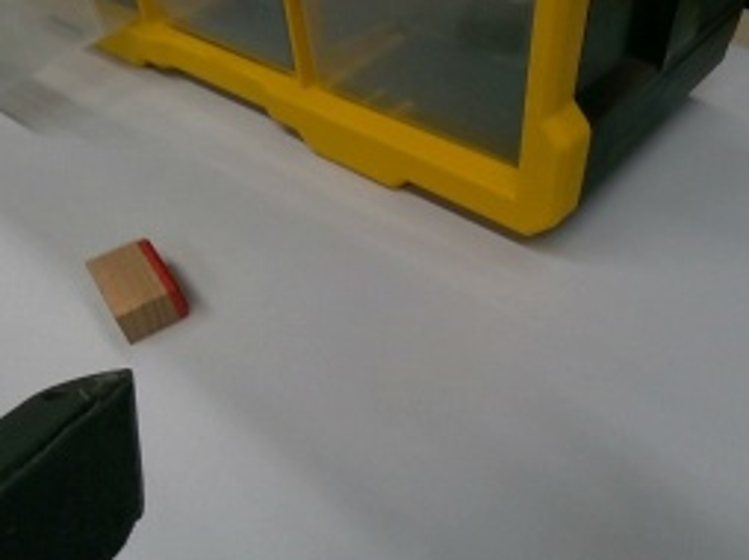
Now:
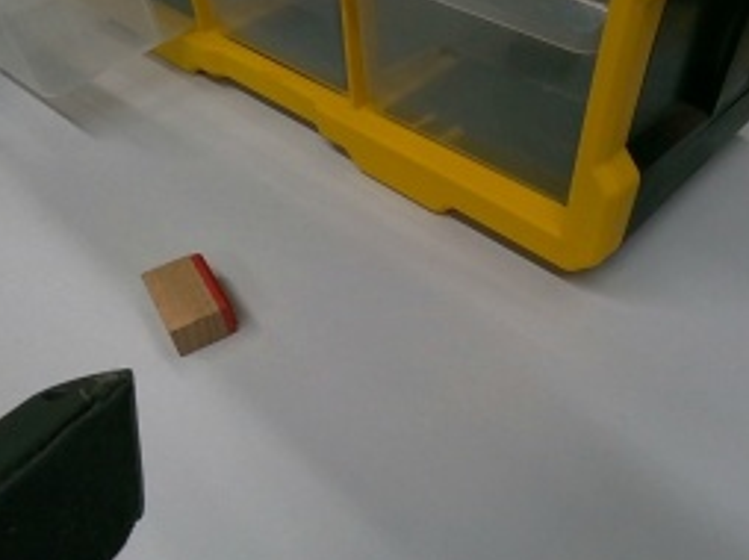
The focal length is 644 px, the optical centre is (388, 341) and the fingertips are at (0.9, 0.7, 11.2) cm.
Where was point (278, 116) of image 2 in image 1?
[229, 104]
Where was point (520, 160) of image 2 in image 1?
[473, 129]
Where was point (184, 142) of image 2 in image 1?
[131, 134]
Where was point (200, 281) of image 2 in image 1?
[147, 266]
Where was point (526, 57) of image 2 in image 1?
[475, 31]
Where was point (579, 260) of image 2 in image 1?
[536, 223]
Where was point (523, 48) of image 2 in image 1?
[472, 24]
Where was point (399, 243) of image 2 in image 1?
[354, 219]
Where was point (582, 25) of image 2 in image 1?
out of view
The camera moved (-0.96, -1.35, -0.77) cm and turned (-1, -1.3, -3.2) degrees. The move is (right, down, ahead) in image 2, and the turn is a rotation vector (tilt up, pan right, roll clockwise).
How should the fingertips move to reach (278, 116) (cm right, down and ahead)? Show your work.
In image 1: (229, 104)
Lens distortion: small
With the camera's turn undone = (229, 104) rotated by (1, 1.3, 3.2) degrees = (257, 84)
Shift in y = 84 − 116 = -32 px
Pixels from centre = 84 − 341 = -257 px
Depth = (focal length × move down − pixels from centre × move ahead) / shift = (644 × (-1.35) − (-257) × (-0.77)) / (-32) = (-869.4 − 197.89) / (-32) = -1067.29 / (-32) = 33.4 cm
Right of the camera = (x − centre x) × depth / focal length = (278 − 388) × 33.4 / 644 = -5.7 cm
Down from the camera = (y − centre y) × depth / focal length = (116 − 341) × 33.4 / 644 = -11.7 cm
Offset = (right, down, depth) − fingertips = (-5.7, -11.7, 33.4) − (0.9, 0.7, 11.2) = (-6.6, -12.4, 22.2) cm
Between the fingers? no
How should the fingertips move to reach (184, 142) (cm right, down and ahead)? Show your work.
In image 1: (131, 134)
Lens distortion: small
With the camera's turn undone = (131, 134) rotated by (1, 1.3, 3.2) degrees = (159, 110)
Shift in y = 110 − 142 = -32 px
Pixels from centre = 110 − 341 = -231 px
Depth = (focal length × move down − pixels from centre × move ahead) / shift = (644 × (-1.35) − (-231) × (-0.77)) / (-32) = (-869.4 − 177.87) / (-32) = -1047.27 / (-32) = 32.7 cm
Right of the camera = (x − centre x) × depth / focal length = (184 − 388) × 32.7 / 644 = -10.4 cm
Down from the camera = (y − centre y) × depth / focal length = (142 − 341) × 32.7 / 644 = -10.1 cm
Offset = (right, down, depth) − fingertips = (-10.4, -10.1, 32.7) − (0.9, 0.7, 11.2) = (-11.3, -10.8, 21.5) cm
Between the fingers? no
